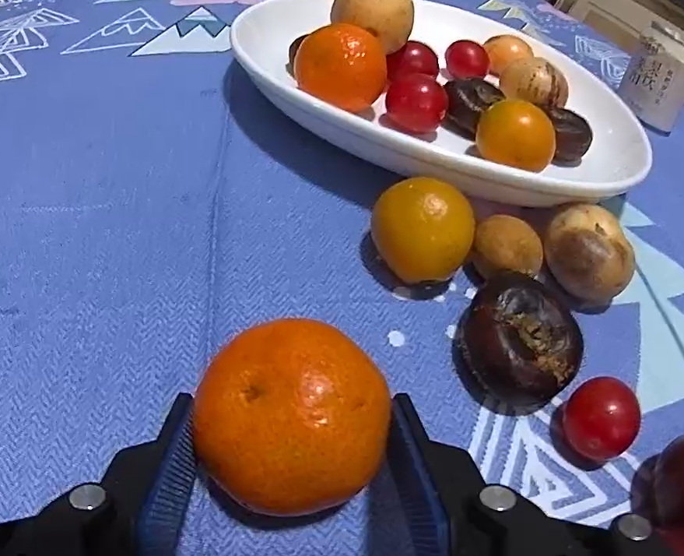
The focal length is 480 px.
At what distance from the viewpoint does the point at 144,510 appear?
0.232 ft

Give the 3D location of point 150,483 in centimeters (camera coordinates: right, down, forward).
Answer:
(-3.5, 3.8, 7.8)

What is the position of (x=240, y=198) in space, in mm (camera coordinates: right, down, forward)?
(-41, -33, 192)

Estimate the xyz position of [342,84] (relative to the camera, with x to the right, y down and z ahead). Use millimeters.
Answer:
(1, -89, 208)

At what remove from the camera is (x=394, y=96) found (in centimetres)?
21.9

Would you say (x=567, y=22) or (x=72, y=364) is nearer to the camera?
(x=72, y=364)

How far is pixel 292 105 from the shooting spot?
192 millimetres

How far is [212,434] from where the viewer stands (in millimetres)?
96

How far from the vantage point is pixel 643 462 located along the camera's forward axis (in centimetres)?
13.9

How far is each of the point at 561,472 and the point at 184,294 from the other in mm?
139

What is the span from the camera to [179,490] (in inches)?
3.68

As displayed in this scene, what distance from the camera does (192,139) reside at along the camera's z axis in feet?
0.71

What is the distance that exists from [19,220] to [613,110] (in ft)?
1.15

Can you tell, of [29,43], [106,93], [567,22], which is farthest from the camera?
[567,22]

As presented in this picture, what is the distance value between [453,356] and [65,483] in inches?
5.01

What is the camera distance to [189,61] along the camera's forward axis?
277mm

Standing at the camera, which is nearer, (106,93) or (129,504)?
(129,504)

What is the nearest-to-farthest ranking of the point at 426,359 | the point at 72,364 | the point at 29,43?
the point at 72,364, the point at 426,359, the point at 29,43

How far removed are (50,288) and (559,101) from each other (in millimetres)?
281

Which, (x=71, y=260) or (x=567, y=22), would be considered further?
(x=567, y=22)

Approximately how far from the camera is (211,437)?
97 mm

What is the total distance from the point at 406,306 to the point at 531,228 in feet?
0.20
